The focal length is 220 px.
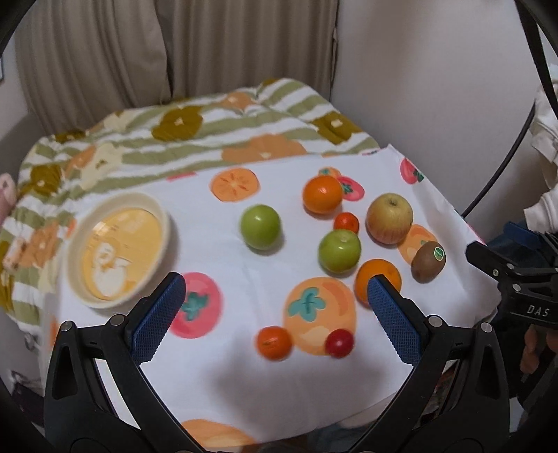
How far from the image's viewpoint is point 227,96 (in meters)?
1.02

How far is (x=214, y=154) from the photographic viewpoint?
0.70 metres

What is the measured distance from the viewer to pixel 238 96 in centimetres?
101.3

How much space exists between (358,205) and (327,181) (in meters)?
0.08

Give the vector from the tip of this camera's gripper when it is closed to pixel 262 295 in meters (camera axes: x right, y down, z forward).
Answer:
(-0.017, 0.061, 0.107)

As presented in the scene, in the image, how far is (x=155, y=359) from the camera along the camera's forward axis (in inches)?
6.76

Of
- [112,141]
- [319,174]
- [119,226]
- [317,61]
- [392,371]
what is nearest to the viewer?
[392,371]

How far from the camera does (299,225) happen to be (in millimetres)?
307

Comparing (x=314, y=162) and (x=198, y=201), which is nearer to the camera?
(x=198, y=201)

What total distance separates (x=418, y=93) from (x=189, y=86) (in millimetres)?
1217

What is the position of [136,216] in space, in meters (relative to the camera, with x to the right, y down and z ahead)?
(-0.225, 0.005, 0.291)

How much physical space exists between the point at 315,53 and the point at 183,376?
1.57 m

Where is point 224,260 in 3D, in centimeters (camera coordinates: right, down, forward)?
(-6.7, 6.0, 26.5)

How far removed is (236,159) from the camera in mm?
680

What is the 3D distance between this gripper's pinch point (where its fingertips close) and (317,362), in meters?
0.14

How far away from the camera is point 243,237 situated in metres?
0.26

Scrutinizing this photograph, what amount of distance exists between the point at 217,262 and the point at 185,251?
49 mm

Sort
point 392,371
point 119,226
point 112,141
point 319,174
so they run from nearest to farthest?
point 392,371 < point 119,226 < point 319,174 < point 112,141

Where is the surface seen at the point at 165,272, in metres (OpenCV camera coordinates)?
(-0.146, 0.077, 0.246)

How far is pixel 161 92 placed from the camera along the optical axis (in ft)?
2.97

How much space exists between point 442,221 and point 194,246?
0.39 meters

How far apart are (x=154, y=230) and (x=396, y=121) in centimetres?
104.2

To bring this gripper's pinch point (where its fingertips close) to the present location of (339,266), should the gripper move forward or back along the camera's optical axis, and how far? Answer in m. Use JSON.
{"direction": "forward", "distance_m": 0.105}

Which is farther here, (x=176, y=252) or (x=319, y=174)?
(x=319, y=174)

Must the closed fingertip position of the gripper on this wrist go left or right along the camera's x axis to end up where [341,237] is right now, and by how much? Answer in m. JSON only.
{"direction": "right", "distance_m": 0.074}

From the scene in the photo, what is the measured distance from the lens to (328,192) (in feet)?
0.95

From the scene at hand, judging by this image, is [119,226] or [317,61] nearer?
[119,226]
